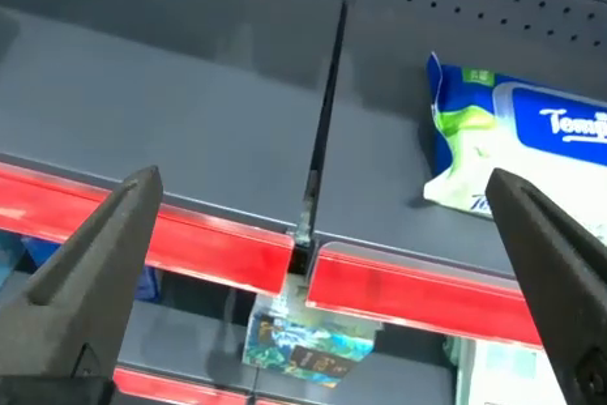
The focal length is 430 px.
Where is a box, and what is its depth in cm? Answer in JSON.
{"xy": [307, 344], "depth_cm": 48.3}
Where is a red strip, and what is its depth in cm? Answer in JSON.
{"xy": [414, 298], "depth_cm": 26.1}
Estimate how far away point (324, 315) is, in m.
0.44
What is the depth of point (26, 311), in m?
0.07
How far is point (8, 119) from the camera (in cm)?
27.0
